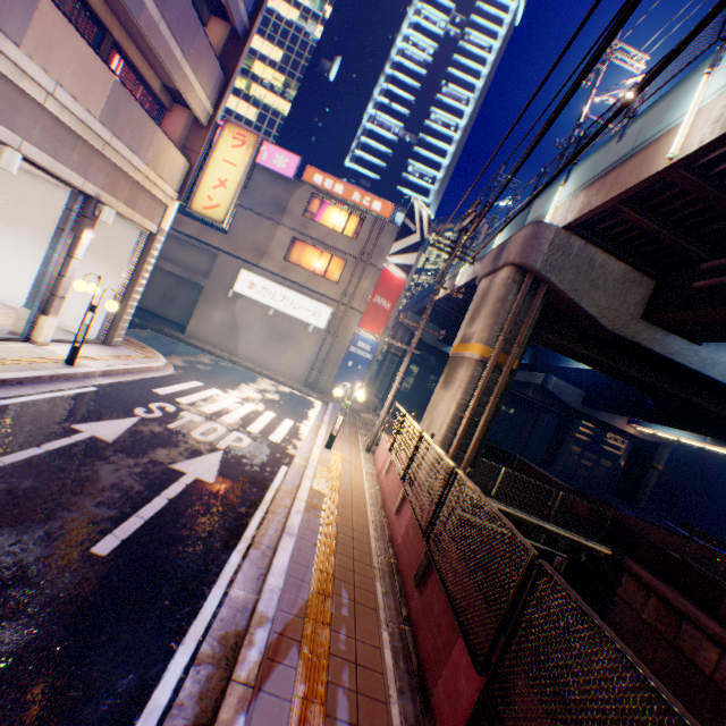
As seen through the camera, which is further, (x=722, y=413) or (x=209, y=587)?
(x=722, y=413)

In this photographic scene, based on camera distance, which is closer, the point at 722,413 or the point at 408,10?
the point at 722,413

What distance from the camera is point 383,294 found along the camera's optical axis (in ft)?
79.6

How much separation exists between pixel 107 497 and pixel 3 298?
1180 centimetres

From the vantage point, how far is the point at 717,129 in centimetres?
655

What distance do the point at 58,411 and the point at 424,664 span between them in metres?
7.87

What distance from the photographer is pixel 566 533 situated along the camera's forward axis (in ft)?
47.1

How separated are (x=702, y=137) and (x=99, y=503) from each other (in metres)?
12.0

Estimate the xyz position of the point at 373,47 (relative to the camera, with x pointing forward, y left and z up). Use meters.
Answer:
(49.72, -1.48, 43.27)

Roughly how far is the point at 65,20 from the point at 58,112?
162cm

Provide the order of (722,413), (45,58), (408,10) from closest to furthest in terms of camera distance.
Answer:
(45,58)
(722,413)
(408,10)

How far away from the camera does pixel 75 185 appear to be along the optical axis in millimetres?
8883

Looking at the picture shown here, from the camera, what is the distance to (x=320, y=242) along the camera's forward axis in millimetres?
22844

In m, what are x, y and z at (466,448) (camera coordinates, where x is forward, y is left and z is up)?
(11.98, -3.42, -2.83)

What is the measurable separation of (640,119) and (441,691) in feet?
41.7

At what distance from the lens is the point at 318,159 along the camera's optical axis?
1967 inches

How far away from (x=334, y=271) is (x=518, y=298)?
14.3 meters

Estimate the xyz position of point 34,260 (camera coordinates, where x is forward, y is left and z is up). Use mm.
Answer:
(12406, 11224, 3509)

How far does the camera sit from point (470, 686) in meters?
3.44

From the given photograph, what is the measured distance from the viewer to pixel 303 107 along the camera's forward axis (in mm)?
49625

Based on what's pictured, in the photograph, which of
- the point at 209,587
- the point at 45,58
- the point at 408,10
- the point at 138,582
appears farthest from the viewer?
the point at 408,10

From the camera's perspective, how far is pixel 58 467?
5.56 metres

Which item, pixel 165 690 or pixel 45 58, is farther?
pixel 45 58
